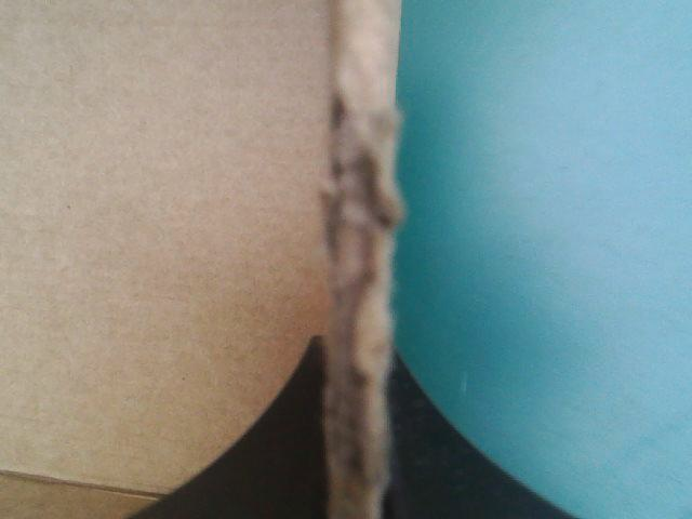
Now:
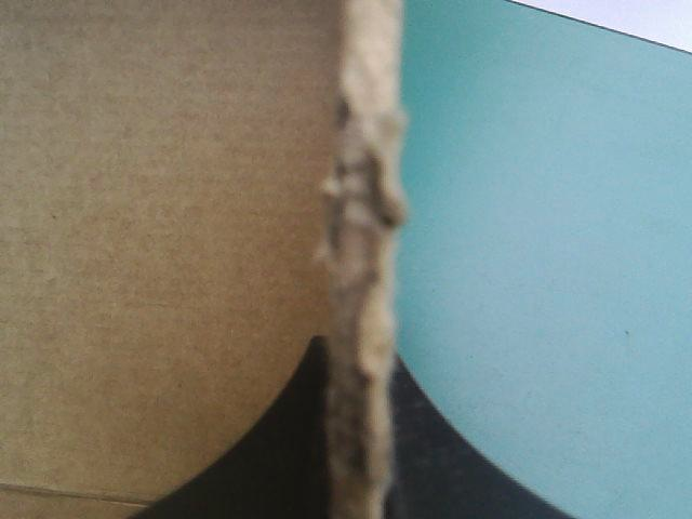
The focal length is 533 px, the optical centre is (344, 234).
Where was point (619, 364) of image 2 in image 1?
out of view
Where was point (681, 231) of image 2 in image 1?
out of view
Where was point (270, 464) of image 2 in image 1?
on the gripper
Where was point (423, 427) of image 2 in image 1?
on the gripper
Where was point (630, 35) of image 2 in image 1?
out of view
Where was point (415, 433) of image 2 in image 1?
on the gripper
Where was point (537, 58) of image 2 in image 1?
out of view
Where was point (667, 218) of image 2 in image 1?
out of view
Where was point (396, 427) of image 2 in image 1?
on the gripper
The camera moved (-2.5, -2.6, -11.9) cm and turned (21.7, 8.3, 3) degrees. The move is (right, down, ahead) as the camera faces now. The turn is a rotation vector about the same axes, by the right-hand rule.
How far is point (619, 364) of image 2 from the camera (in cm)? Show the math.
In image 1: out of view, so can't triangulate
Depth by eye ≈ 31.4 cm
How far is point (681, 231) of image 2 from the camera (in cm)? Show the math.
In image 1: out of view, so can't triangulate
Depth by eye ≈ 33.7 cm
